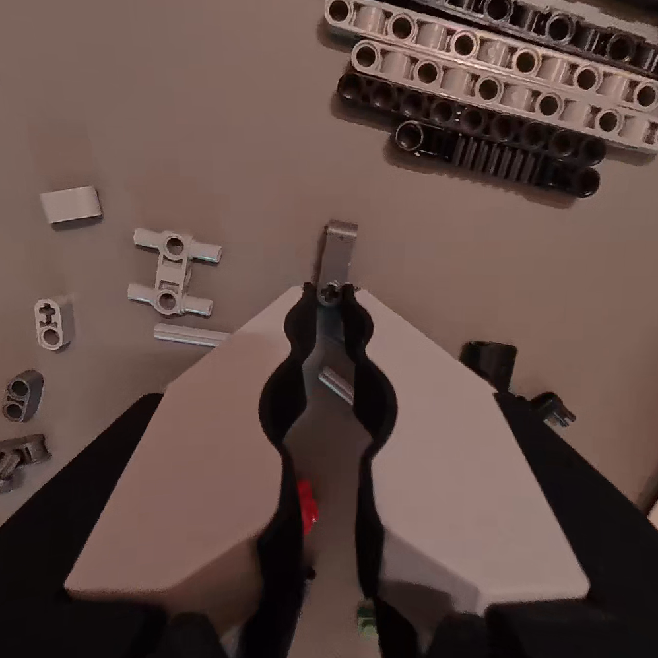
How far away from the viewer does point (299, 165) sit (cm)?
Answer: Approximately 15.0 centimetres.
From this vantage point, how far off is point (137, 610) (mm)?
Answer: 61 millimetres from the camera.
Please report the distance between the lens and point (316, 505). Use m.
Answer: Point (316, 505) sits about 0.178 metres away.
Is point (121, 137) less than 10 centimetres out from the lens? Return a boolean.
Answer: False
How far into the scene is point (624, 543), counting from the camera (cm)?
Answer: 6.9 centimetres or so.
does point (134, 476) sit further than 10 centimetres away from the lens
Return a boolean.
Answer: False
